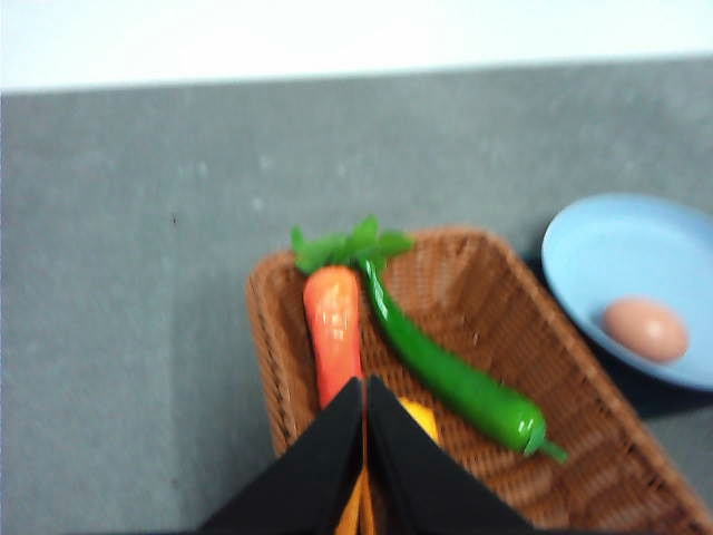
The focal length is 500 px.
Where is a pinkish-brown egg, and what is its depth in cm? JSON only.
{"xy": [644, 326], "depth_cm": 37.1}
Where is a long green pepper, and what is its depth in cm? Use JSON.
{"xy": [501, 412], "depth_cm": 30.6}
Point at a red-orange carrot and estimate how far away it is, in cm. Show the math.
Position in the image: (330, 295)
Edge pixels: (312, 338), (359, 333)
Size in pixels = √((359 - 312)² + (338 - 333)²) = 47 px
Real size ≈ 3.1 cm
Distance = focal length · real size / size in pixels = 500 · 3.1 / 47 = 33.0 cm
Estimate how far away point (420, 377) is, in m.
0.341
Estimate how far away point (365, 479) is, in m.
0.113
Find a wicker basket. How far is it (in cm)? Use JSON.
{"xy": [464, 287], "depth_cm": 40.4}
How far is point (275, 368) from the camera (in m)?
0.290
